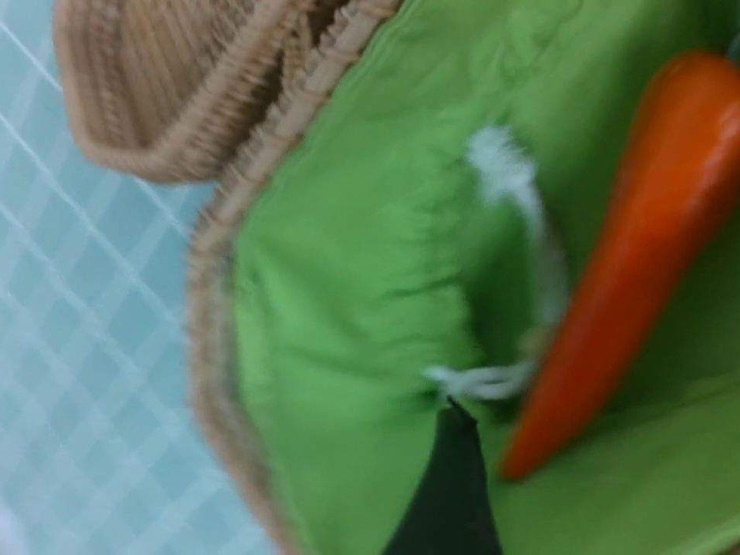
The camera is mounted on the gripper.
Not the pixel distance, the real one: how far is the spot at pixel x=580, y=243 from the spot at pixel x=104, y=297? (Unit: meters)
Answer: ~0.312 m
Not the pixel distance, the real one: how far is the carrot near x=637, y=254 from the spot at pixel x=2, y=200? (Unit: meters)
Answer: ~0.413 m
Not the pixel distance, the real one: how far is the spot at pixel x=550, y=169 from the spot at pixel x=42, y=270? (Unit: meters)
Answer: ~0.358 m
